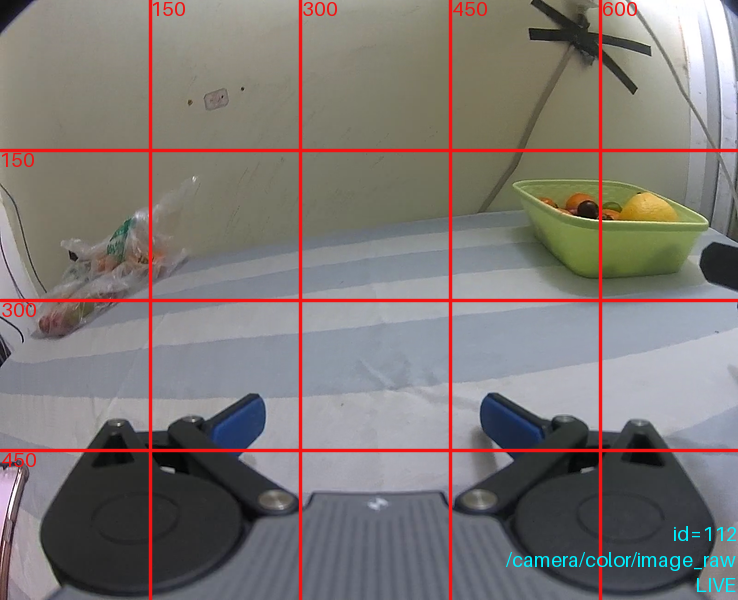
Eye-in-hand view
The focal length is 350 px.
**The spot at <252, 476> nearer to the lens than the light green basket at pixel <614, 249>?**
yes

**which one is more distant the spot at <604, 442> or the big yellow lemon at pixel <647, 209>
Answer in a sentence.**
The big yellow lemon at pixel <647, 209> is farther.

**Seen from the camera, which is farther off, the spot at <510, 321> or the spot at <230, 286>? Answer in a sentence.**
The more distant is the spot at <230, 286>.

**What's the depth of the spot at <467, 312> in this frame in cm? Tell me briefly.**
Approximately 24.0 centimeters.

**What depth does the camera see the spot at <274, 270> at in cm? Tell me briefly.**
About 36.8 centimeters from the camera.

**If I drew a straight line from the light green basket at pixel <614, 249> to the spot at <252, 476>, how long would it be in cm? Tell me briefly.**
Roughly 27.9 centimeters.

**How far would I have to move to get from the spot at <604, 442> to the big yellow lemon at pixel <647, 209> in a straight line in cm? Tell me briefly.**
Roughly 25.8 centimeters in a straight line.

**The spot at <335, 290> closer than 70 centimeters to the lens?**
yes

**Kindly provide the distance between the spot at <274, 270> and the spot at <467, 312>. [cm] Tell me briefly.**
approx 22.5 centimeters

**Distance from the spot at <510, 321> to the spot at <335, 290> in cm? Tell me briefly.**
Looks like 15.3 centimeters.

